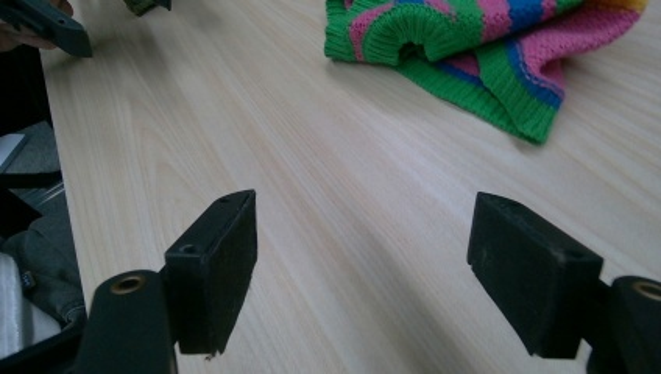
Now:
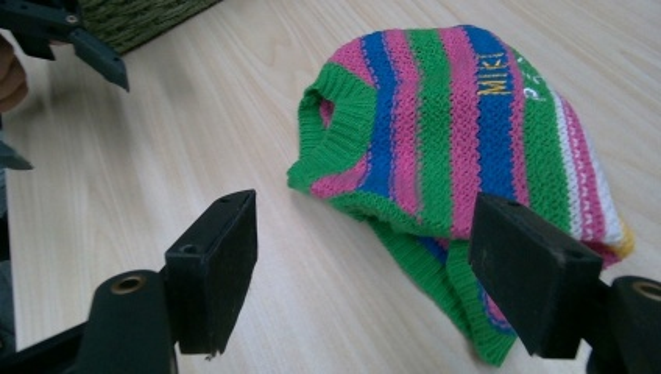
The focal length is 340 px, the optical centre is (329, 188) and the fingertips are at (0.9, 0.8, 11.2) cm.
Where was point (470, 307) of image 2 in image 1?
[508, 100]
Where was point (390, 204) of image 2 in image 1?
[426, 8]
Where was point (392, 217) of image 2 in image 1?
[428, 23]
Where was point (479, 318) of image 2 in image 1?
[518, 101]
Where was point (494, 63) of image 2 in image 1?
out of view
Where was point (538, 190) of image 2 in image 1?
out of view
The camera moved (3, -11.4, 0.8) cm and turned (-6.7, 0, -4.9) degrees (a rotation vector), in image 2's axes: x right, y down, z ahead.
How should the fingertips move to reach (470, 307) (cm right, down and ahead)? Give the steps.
In image 1: (508, 100)
Lens distortion: small
Corrected for the turn = (508, 100) rotated by (6.7, 0, 4.9) degrees = (523, 73)
Disparity in y = 73 − 307 = -234 px
Pixels from centre = 73 − 188 = -115 px
Depth = (focal length × move down − pixels from centre × move ahead) ÷ disparity = (340 × (-11.4) − (-115) × 0.8) ÷ (-234) = (-3876 − (-92)) ÷ (-234) = -3784 ÷ (-234) = 16.2 cm
Right of the camera ≈ 6.8 cm
Down from the camera ≈ 5.8 cm
From the fingertips = (right, down, depth) − fingertips = (6.8, 5.8, 16.2) − (0.9, 0.8, 11.2) = (5.9, 5.0, 5.0) cm
Between the fingers? no
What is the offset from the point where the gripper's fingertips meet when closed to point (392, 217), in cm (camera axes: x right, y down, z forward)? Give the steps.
In image 1: (428, 23)
Lens distortion: small
Corrected for the turn = (428, 23) rotated by (6.7, 0, 4.9) degrees = (451, -19)
Disparity in y = -19 − 217 = -236 px
Pixels from centre = -19 − 188 = -207 px
Depth = (focal length × move down − pixels from centre × move ahead) ÷ disparity = (340 × (-11.4) − (-207) × 0.8) ÷ (-236) = (-3876 − (-165.6)) ÷ (-236) = -3710.4 ÷ (-236) = 15.7 cm
Right of the camera = (x − centre x) × depth ÷ focal length = (392 − 329) × 15.7 ÷ 340 = 2.9 cm
Down from the camera = (y − centre y) × depth ÷ focal length = (217 − 188) × 15.7 ÷ 340 = 1.3 cm
From the fingertips = (right, down, depth) − fingertips = (2.9, 1.3, 15.7) − (0.9, 0.8, 11.2) = (2.0, 0.5, 4.5) cm
Between the fingers? no
